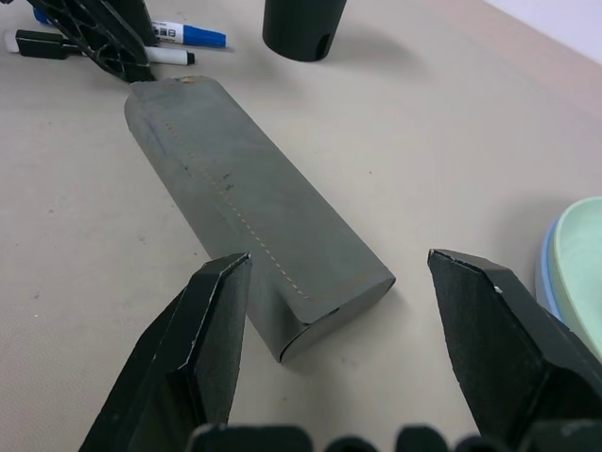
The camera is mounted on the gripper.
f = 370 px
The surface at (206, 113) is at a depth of 7.0 in.
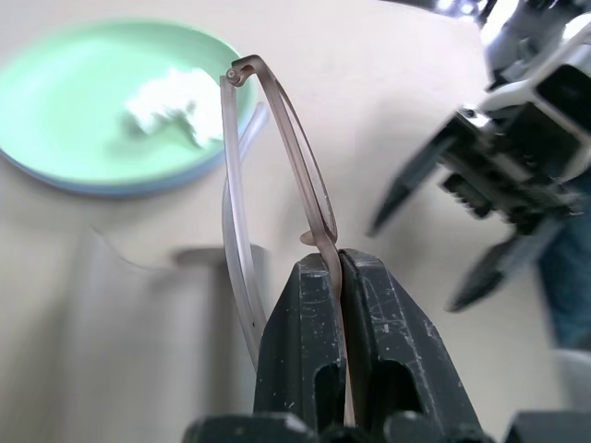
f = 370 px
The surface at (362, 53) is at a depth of 15.3 in.
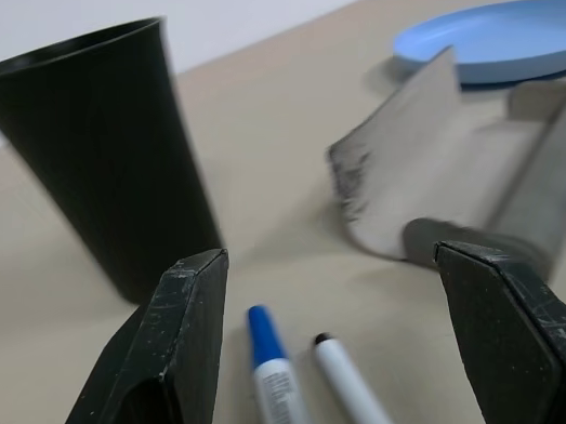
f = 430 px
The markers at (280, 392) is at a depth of 5.2 in.
